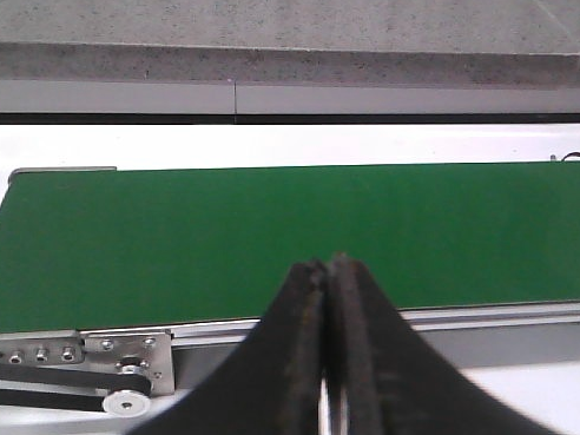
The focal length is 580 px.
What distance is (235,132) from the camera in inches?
24.43

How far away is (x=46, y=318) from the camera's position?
362 mm

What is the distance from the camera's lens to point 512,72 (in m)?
0.601

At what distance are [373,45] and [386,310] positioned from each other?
0.532 meters

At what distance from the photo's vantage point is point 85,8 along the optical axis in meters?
0.613

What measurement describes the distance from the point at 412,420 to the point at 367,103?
0.591 meters

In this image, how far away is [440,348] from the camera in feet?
1.429

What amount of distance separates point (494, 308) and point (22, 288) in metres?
0.300

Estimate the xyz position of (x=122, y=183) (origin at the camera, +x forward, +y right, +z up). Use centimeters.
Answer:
(45.3, -12.9, 2.7)

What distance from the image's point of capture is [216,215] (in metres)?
0.432

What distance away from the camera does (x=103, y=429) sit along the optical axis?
0.389m

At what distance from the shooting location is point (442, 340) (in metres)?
0.443

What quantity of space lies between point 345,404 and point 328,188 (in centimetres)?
38.1

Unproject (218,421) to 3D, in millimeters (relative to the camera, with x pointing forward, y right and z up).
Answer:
(65, -8, -22)

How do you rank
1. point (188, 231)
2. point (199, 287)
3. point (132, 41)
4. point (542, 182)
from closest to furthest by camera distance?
point (199, 287)
point (188, 231)
point (542, 182)
point (132, 41)

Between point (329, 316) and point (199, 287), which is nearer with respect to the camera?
point (329, 316)

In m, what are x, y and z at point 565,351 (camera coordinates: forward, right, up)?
(0.435, 0.206, -0.100)

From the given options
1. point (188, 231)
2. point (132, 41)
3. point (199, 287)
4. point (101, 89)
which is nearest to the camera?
point (199, 287)

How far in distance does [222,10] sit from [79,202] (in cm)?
30.3

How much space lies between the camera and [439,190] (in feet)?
1.507

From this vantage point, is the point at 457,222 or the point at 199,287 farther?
the point at 457,222

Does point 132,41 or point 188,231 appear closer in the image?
point 188,231

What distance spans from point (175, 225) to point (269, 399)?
363 mm
